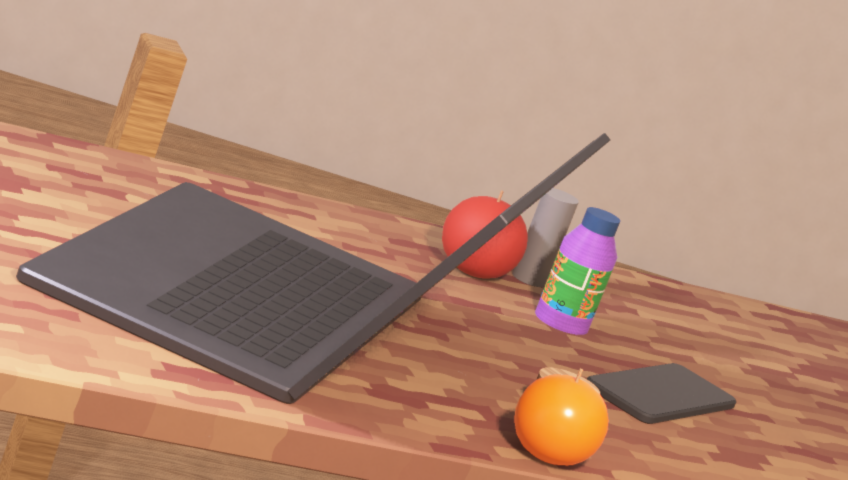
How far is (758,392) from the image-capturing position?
2150mm

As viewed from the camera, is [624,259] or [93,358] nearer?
[93,358]

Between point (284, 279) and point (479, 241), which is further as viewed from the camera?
point (284, 279)

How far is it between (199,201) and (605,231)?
33.6 centimetres

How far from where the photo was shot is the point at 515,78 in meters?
5.270

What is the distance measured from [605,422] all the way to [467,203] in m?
0.384

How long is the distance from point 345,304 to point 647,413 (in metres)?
0.251

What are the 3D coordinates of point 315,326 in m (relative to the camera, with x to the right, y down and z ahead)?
(-0.081, 0.065, 1.892)

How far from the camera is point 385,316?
1.730 metres

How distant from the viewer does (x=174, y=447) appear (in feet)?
12.332

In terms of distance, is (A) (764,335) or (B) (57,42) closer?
(A) (764,335)

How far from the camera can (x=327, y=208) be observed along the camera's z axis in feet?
7.248

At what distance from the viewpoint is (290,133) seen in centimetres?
527.2

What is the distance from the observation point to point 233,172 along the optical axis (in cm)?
508.0

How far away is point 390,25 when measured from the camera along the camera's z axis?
17.093 ft

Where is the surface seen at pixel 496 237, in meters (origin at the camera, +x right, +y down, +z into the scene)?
(0.061, -0.002, 2.137)

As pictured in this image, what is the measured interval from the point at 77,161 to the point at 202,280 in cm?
24.9
